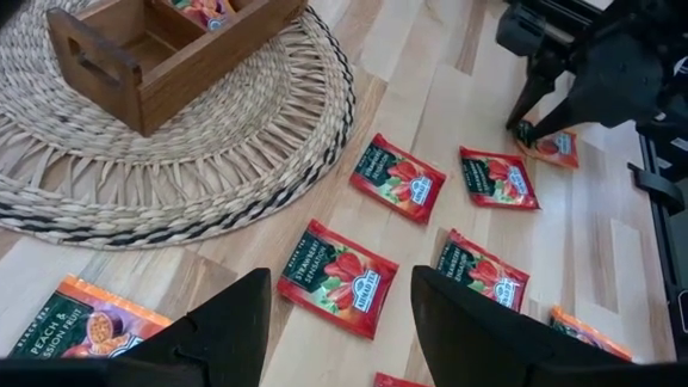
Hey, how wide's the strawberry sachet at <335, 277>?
around 7.5 centimeters
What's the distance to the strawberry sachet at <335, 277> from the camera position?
around 27.9 centimeters
